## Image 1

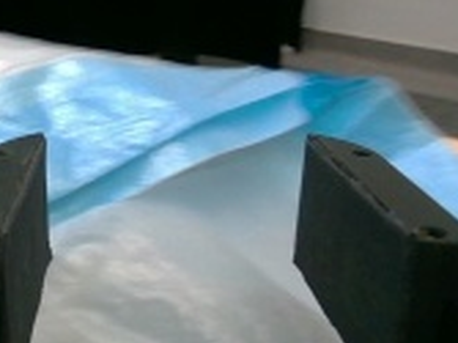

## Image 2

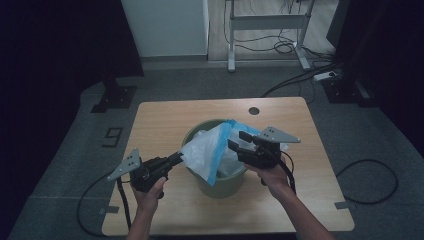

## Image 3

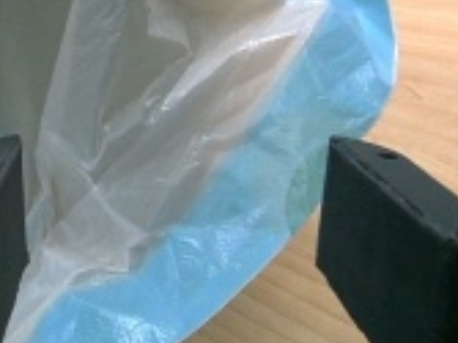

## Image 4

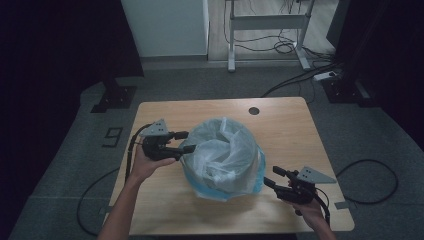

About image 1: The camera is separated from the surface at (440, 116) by 1.722m.
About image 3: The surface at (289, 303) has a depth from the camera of 0.233m.
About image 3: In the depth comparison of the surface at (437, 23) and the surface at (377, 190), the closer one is the surface at (377, 190).
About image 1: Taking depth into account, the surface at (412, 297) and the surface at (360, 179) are 0.020m apart.
